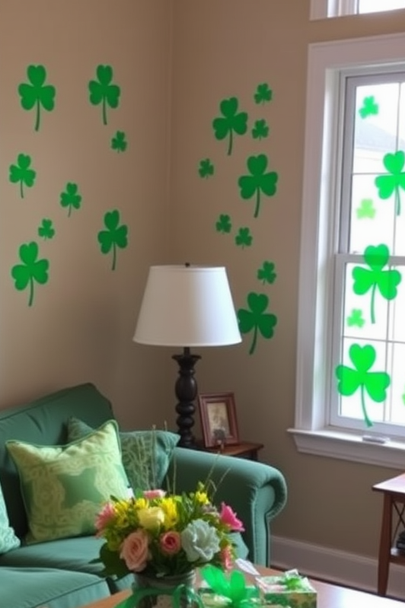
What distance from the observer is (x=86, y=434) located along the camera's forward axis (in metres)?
3.85

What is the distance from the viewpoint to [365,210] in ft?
14.5

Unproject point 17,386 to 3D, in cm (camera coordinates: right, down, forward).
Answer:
(-76, 34, 419)

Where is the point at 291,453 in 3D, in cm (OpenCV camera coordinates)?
(39, 66, 457)

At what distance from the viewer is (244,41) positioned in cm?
460

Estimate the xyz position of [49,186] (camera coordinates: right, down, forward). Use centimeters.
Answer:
(-64, -49, 428)

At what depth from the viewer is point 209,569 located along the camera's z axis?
231 cm

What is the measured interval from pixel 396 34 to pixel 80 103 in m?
1.32

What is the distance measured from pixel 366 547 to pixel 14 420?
161 cm

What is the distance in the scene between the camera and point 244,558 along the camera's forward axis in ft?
11.6

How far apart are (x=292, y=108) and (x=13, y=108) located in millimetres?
1202

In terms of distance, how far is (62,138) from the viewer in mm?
4323

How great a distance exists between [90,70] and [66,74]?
0.48 ft

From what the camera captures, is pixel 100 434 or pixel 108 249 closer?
pixel 100 434

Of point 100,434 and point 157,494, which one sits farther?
point 100,434

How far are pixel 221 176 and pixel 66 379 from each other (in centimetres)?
117

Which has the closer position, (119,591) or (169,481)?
(119,591)

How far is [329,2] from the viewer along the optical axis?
433cm

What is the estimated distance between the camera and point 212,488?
3.66 metres

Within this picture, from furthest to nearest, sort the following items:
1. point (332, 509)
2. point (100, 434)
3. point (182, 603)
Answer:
point (332, 509), point (100, 434), point (182, 603)

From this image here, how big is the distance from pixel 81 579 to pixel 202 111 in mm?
2449

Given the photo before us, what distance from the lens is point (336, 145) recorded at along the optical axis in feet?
14.5

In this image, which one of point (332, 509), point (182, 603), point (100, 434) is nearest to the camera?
point (182, 603)
